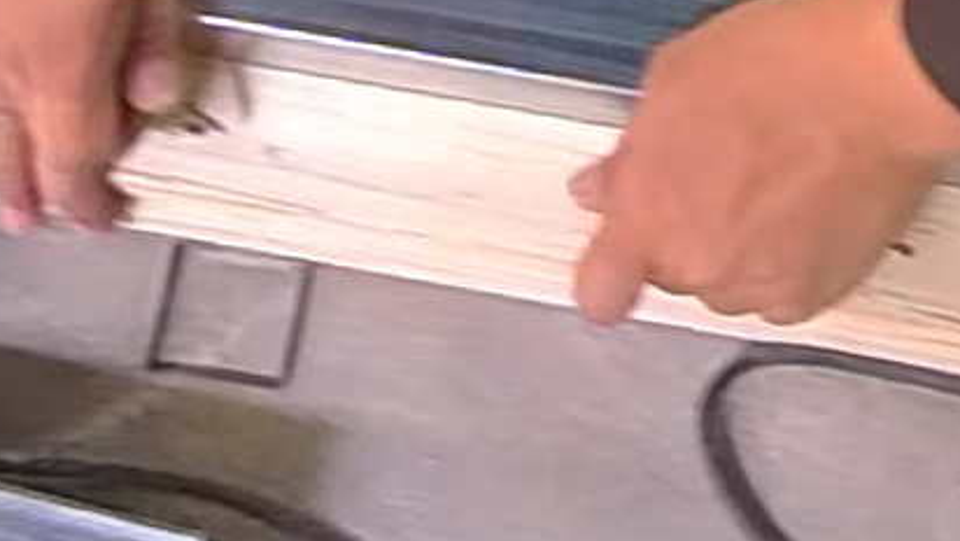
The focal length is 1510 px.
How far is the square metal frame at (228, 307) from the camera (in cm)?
54.8
